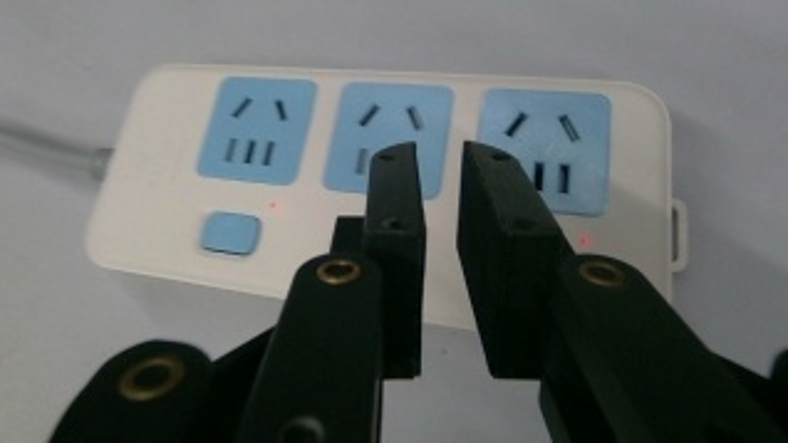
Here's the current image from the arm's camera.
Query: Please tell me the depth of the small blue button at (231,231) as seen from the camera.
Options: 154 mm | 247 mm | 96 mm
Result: 154 mm
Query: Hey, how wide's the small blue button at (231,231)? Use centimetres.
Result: 1.1 cm
